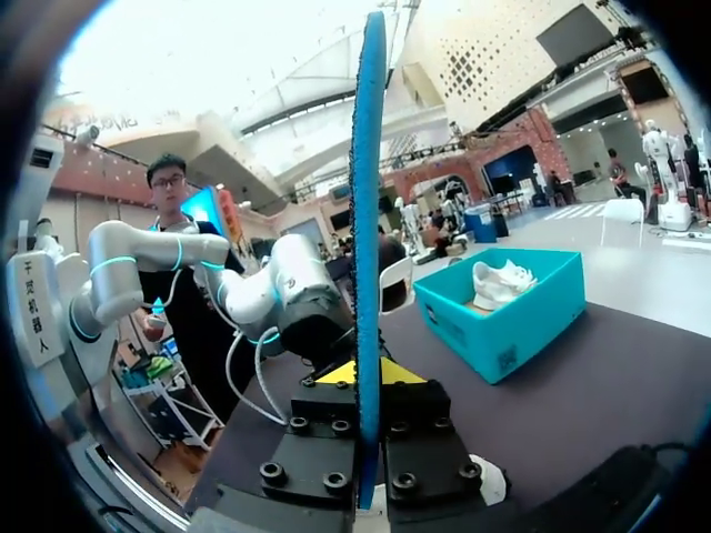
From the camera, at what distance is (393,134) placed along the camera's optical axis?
6.757 m

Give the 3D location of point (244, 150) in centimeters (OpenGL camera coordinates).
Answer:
(-406.3, 392.0, -592.6)

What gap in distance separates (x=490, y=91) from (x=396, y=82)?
3.297 meters

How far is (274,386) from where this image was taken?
2.045ft

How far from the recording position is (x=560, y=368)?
0.919 feet

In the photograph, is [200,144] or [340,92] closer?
[200,144]

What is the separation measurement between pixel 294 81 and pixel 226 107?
218.0 cm

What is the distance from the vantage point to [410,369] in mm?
501

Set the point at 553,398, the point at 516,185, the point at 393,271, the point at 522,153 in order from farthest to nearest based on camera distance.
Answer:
the point at 516,185 > the point at 522,153 > the point at 393,271 > the point at 553,398

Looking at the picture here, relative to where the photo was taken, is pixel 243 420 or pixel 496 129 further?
pixel 496 129

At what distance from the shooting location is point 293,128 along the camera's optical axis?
6542 millimetres

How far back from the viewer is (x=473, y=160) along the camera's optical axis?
6.452 meters

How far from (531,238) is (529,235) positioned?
197 millimetres

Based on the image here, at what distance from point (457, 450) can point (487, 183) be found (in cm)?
784.5

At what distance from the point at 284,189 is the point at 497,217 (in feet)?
21.749

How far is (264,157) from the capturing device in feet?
21.940

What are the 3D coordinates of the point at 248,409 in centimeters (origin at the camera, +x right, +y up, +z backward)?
(-35.7, -39.3, -52.2)

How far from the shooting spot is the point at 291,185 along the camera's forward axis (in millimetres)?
7328

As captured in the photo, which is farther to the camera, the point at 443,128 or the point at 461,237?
the point at 443,128

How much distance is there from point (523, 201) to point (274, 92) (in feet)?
26.469

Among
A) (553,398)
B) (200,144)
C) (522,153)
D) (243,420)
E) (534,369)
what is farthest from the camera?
(522,153)

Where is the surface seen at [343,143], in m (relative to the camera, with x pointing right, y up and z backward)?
(-0.941, 4.311, -6.921)

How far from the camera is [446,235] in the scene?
16.384 feet
